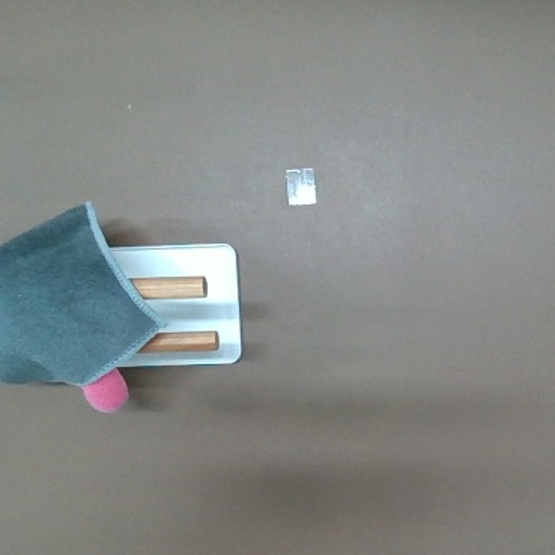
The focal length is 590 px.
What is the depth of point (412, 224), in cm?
51.7
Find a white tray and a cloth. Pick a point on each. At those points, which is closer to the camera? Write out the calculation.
White tray: at (214, 312), depth ≈ 52.4 cm
Cloth: at (44, 312), depth ≈ 38.8 cm
Depths: 38.8 < 52.4
Closer to the camera: cloth
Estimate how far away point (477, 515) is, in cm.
55.5
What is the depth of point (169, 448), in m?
0.543
